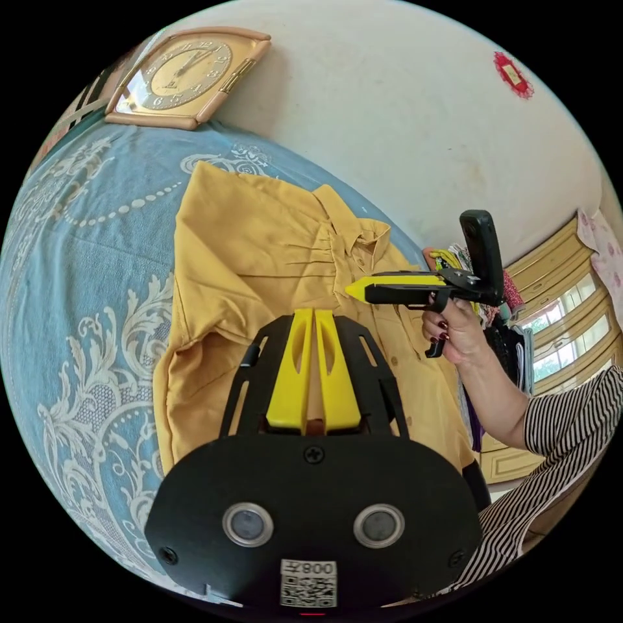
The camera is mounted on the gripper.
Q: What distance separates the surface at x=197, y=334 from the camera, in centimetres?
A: About 18.4 cm.
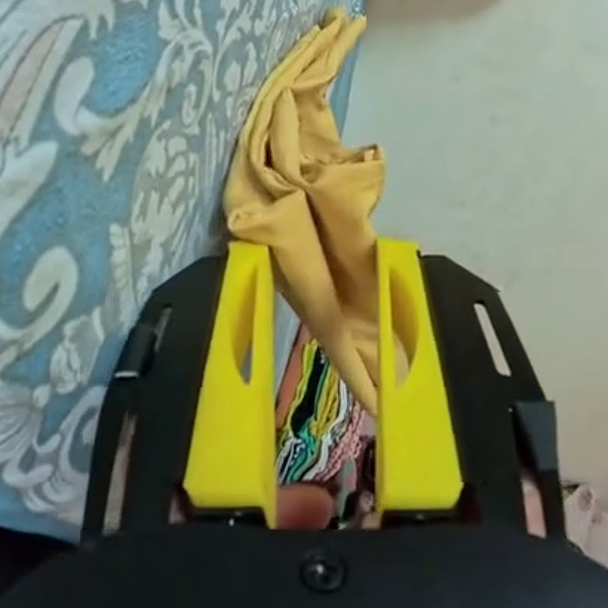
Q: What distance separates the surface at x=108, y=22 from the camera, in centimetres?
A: About 12.0 cm.
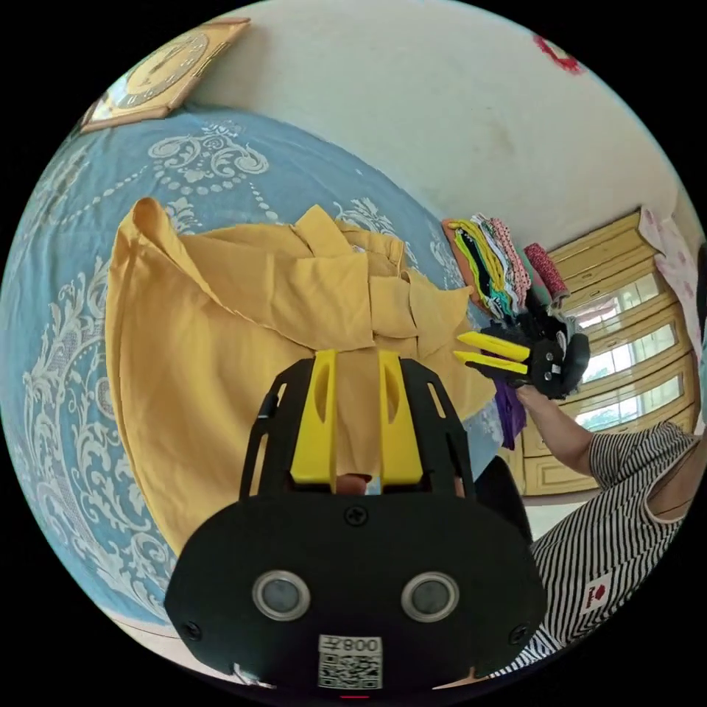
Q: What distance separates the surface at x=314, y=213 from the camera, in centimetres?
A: About 40.4 cm.
